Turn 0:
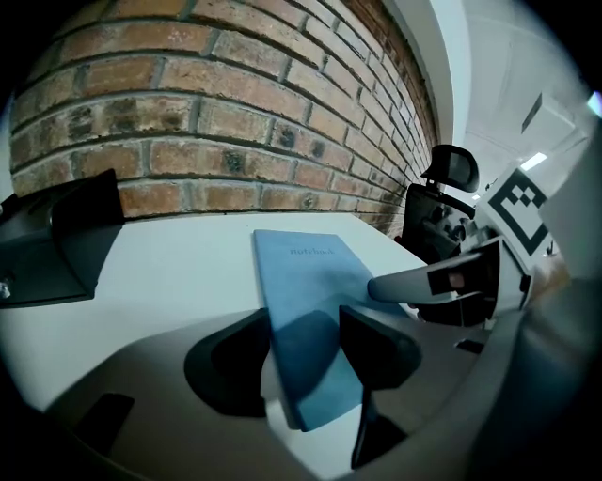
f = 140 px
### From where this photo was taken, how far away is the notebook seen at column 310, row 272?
5.1in

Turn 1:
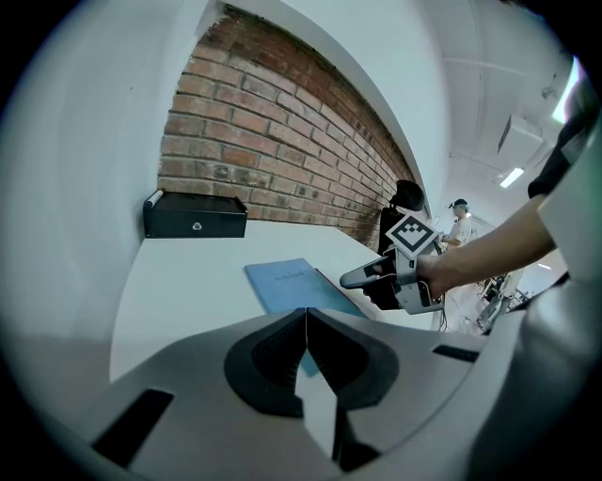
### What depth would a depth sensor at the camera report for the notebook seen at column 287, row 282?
10.3in

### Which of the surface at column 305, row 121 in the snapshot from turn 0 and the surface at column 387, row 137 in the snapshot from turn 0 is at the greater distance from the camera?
the surface at column 387, row 137 in the snapshot from turn 0

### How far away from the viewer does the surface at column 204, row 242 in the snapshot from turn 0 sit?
6.2in

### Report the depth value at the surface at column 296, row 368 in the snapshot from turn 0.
3.0in

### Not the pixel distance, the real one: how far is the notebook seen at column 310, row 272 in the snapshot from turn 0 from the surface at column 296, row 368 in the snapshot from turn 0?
3.1in

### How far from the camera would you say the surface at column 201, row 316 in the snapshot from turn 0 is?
3.5in

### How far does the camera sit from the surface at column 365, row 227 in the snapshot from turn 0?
15.7in

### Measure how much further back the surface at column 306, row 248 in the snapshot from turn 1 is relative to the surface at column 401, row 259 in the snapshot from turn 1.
10.1in

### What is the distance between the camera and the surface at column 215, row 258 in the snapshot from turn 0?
5.7in

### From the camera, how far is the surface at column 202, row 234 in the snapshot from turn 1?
11.8in

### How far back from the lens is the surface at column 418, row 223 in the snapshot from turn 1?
7.8in

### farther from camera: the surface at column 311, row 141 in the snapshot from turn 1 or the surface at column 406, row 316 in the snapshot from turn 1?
the surface at column 311, row 141 in the snapshot from turn 1

